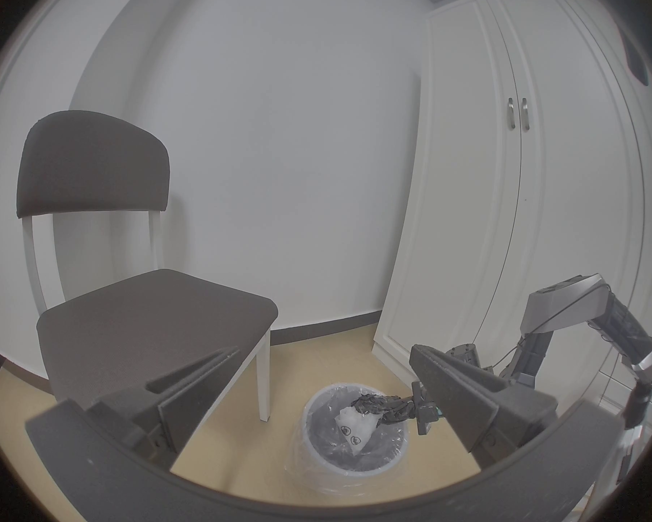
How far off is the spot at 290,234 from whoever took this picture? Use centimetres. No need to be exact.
~70 cm
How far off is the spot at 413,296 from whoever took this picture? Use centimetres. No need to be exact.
~67 cm
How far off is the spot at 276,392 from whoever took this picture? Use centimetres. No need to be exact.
~58 cm
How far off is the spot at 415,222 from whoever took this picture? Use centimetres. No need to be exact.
~65 cm
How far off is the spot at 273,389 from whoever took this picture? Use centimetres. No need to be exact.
~59 cm
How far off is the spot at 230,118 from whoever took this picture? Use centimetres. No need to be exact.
~47 cm
